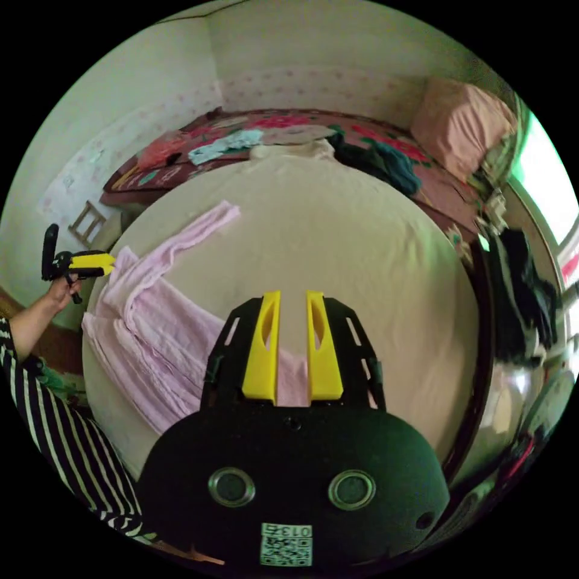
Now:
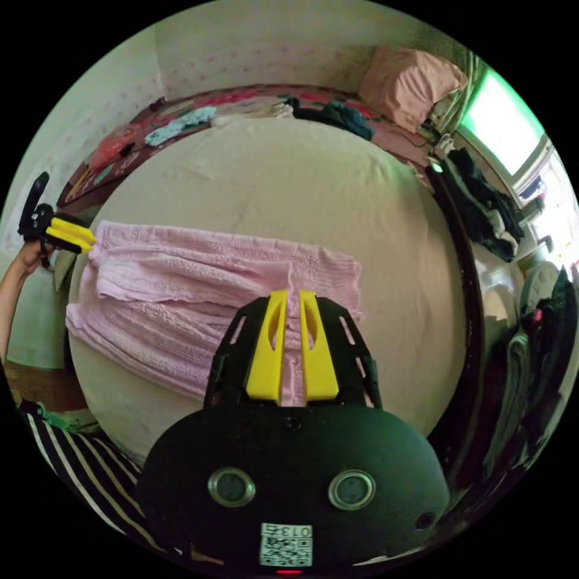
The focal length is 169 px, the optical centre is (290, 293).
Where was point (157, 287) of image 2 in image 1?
[150, 344]
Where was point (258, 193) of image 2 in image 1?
[259, 270]
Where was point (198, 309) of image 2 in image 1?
[177, 380]
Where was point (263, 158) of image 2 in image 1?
[280, 218]
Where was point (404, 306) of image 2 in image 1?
hidden
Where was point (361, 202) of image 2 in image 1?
[376, 300]
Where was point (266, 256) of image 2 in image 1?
hidden
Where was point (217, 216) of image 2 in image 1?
[213, 289]
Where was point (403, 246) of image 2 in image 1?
[408, 365]
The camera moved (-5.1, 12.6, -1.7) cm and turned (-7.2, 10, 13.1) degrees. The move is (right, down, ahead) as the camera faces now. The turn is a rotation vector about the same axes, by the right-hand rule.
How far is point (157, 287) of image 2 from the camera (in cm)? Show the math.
In image 1: (150, 344)
Lens distortion: too large to triangulate
Depth ≈ 21.0 cm
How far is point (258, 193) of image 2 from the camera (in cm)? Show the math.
In image 1: (259, 270)
Lens distortion: too large to triangulate
Depth ≈ 27.4 cm
